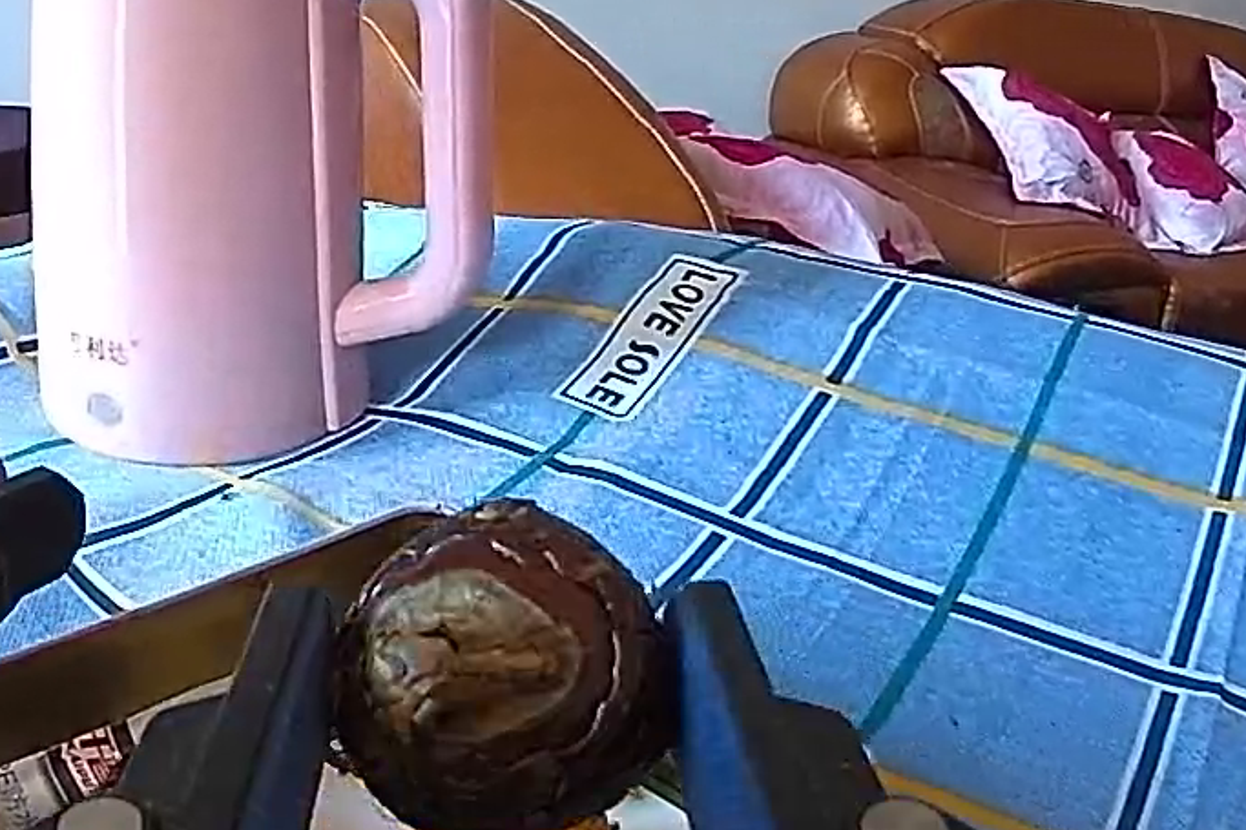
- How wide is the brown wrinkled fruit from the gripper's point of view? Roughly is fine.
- 4 centimeters
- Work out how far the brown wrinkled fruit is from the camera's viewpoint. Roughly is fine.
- 11 centimeters
